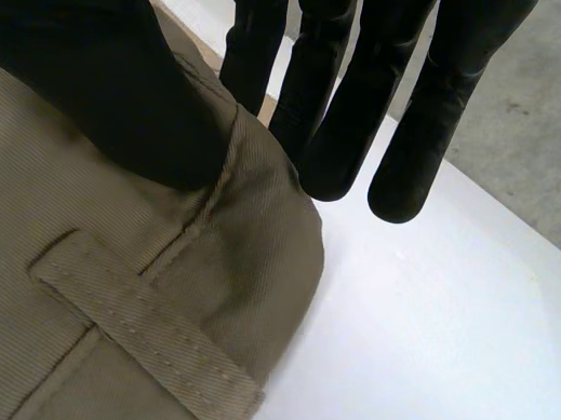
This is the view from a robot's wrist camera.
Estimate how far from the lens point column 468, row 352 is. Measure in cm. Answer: About 26.7 cm.
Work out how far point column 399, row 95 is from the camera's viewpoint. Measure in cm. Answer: 61.8 cm, roughly.
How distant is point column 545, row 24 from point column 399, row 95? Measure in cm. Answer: 18.8 cm or so.
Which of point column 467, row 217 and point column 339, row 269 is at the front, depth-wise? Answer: The nearer one is point column 339, row 269.
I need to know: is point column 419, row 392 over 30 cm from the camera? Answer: No
